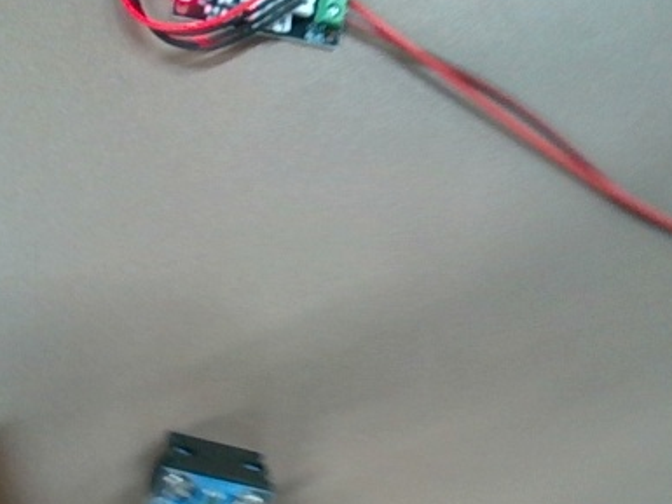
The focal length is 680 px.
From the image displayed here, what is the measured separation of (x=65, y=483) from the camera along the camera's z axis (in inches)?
8.14

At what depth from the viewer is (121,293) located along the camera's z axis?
20.4cm

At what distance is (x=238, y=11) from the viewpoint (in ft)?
0.619

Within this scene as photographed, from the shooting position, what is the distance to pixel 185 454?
202mm

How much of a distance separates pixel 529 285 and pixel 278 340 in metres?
0.087

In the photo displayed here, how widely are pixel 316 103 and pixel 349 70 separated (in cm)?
1.4

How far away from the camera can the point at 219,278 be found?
0.210 metres

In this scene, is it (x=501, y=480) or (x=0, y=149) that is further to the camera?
(x=501, y=480)

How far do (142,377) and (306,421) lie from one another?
0.183 ft

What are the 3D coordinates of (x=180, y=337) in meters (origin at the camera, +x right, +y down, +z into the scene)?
(-0.049, 0.027, 0.209)

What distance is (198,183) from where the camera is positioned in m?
0.205

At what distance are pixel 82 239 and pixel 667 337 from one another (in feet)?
0.662

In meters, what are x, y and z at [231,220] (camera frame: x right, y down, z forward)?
(-0.032, -0.010, 0.209)

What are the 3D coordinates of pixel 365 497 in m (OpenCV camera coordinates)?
(0.010, 0.085, 0.229)

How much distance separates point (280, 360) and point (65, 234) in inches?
3.04

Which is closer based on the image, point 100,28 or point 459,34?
point 100,28

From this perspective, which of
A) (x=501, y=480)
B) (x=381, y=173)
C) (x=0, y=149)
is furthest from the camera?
(x=501, y=480)

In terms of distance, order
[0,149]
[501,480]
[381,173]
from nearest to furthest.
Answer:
[0,149]
[381,173]
[501,480]

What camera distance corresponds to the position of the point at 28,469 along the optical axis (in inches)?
8.01

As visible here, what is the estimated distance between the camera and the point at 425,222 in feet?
0.729

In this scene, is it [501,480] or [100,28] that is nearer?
[100,28]

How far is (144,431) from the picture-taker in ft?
0.690
